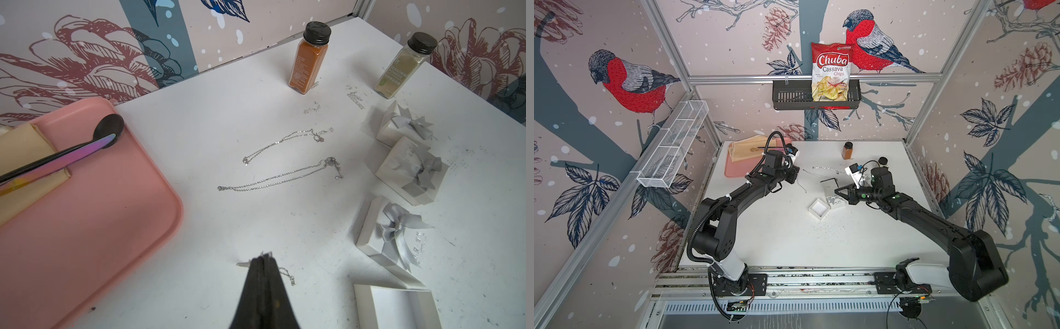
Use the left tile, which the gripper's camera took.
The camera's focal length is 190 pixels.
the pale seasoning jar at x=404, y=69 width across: 4.2 cm
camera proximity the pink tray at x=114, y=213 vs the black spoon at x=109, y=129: the pink tray
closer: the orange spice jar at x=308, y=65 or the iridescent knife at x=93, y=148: the iridescent knife
